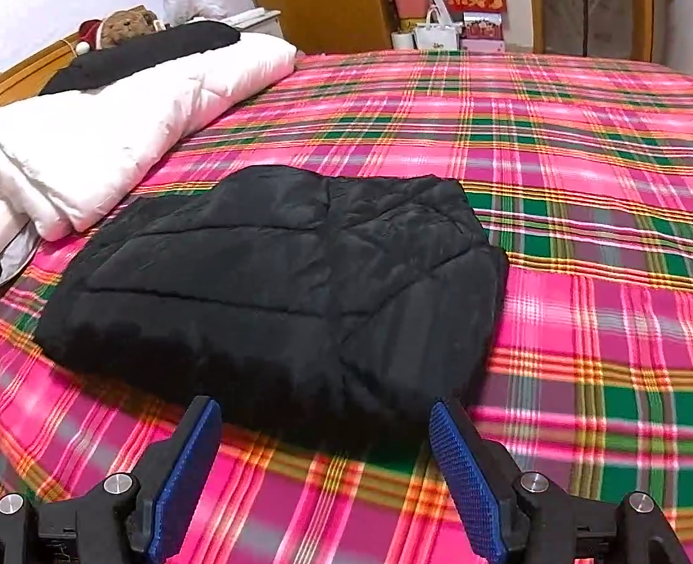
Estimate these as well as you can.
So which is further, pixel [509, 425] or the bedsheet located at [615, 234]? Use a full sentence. Comparing the bedsheet located at [615, 234] and pixel [509, 425], the more distant object is the bedsheet located at [615, 234].
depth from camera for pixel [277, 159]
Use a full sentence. Looking through the camera, pixel [277, 159] is about 0.683 metres away.
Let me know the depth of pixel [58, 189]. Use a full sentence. The camera sees pixel [58, 189] at a depth of 0.603 metres.
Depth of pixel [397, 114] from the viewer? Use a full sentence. Seen from the camera, pixel [397, 114] lies at a depth of 0.744 metres.
